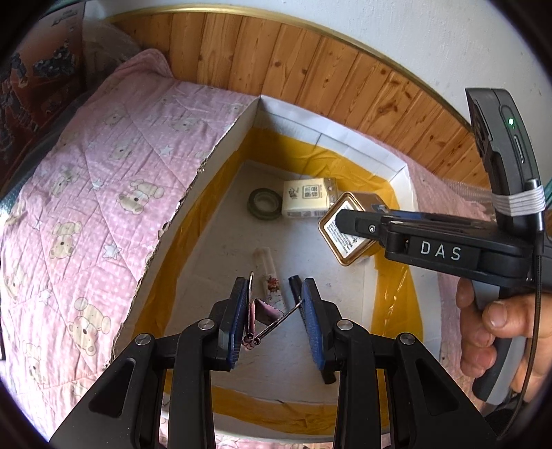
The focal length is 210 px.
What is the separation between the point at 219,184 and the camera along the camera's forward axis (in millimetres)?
213

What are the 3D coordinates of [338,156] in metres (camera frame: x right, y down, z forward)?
(0.091, -0.099, 0.273)

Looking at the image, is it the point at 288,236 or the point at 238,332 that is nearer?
the point at 238,332

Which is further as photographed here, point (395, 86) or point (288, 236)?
point (395, 86)

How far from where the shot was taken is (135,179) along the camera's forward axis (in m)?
0.259

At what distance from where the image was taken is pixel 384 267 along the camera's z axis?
0.796 feet

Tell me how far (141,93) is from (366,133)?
0.593 m

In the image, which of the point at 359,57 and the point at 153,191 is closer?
the point at 153,191

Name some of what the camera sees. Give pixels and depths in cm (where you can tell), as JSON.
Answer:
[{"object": "clear tube", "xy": [269, 273]}, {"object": "white box", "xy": [362, 155], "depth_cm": 26.0}, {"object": "pink binder clip", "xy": [262, 314], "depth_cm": 10.8}]

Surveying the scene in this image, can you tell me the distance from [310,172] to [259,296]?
0.634ft

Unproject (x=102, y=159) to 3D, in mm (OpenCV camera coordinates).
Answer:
(-287, -116, 259)

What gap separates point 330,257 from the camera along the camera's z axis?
0.279m

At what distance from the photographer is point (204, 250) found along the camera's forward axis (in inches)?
9.26

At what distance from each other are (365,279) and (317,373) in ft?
0.475

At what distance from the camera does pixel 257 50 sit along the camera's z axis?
366 millimetres

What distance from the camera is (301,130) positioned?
0.830 ft

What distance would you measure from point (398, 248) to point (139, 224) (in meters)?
0.267

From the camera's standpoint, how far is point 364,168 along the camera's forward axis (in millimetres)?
276
